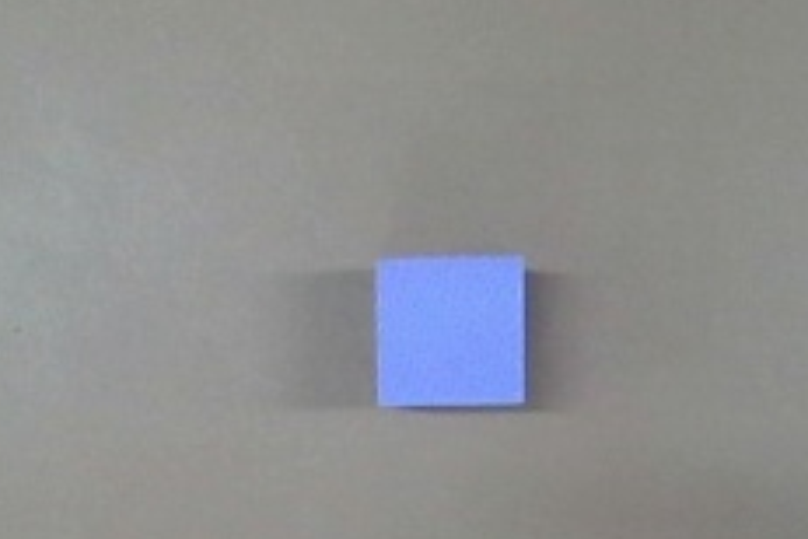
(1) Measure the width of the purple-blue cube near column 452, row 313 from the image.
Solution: Approximately 5.9 cm.
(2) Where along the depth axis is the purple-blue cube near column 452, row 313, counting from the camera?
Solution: Approximately 55.4 cm.
